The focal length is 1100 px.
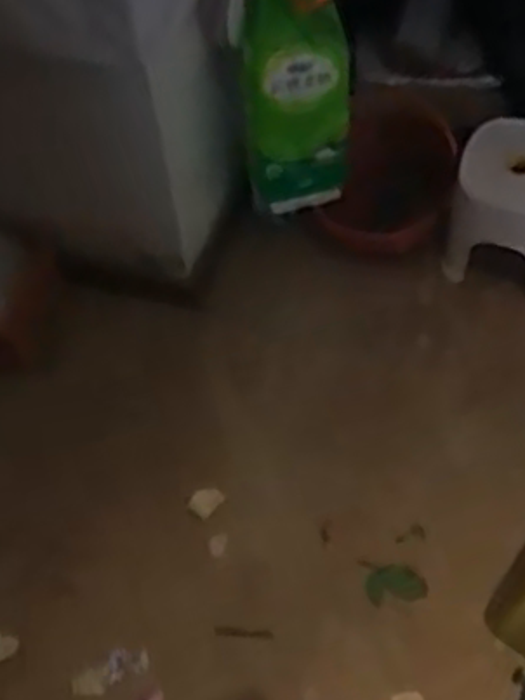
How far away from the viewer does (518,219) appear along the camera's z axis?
1.73m

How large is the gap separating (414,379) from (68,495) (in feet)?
1.79

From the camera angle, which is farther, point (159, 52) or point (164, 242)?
point (164, 242)

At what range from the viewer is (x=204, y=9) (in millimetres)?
1615

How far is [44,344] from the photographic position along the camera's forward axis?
1.85 metres

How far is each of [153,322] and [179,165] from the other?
0.29 m

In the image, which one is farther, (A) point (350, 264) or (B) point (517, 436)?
(A) point (350, 264)

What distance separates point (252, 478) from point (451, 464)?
29.3 cm

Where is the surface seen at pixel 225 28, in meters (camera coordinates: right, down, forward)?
(-0.059, -0.483, 1.630)

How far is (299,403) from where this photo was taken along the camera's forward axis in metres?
1.74

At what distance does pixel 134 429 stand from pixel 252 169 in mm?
452

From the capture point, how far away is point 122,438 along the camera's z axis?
174.6cm

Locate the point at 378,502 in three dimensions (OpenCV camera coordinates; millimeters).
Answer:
(168, 219, 1625)

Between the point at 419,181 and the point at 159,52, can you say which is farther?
the point at 419,181

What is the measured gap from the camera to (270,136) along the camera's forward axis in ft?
5.65

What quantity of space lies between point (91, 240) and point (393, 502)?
25.45 inches

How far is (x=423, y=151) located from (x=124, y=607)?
0.87 m

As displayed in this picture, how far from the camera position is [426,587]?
153.2 centimetres

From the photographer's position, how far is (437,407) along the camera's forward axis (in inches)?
66.68

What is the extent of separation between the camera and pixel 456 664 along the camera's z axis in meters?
1.46

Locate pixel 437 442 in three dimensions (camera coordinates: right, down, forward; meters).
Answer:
(0.262, 0.137, 1.663)
